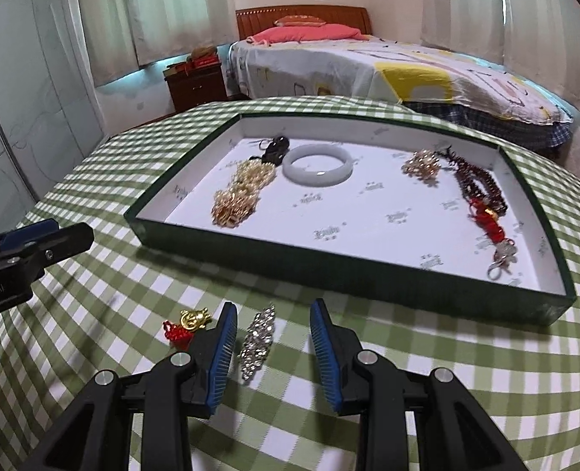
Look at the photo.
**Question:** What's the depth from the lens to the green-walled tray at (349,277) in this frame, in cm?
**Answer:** 13.6

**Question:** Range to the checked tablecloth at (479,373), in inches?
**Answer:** 4.0

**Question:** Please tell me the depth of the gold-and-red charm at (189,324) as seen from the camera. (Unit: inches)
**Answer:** 5.4

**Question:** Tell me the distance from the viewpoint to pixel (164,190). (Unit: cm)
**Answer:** 21.1

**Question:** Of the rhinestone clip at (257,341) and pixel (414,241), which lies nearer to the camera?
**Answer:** rhinestone clip at (257,341)

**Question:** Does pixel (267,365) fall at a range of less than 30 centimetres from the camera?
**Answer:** Yes

